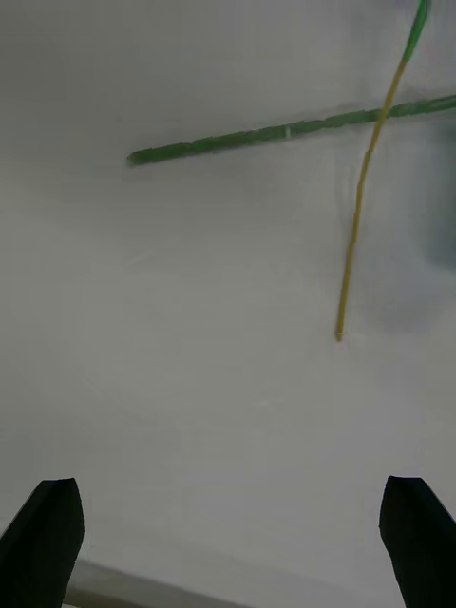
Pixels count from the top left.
Along the camera's viewing axis, the point at (x=335, y=325) is 22 cm out.
Along the camera's viewing axis, the point at (x=361, y=51) is 18 cm out.
Along the camera's viewing axis, the point at (x=319, y=335) is 22 cm out.
